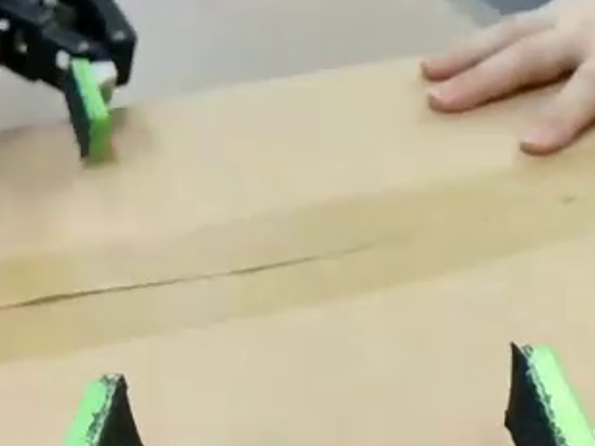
| depth of the box at (253, 297) (inches) | 9 |
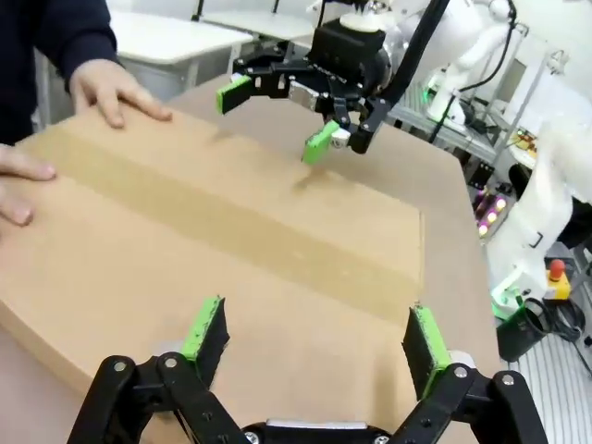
| depth of the spot at (579, 287) (inches) | 26 |
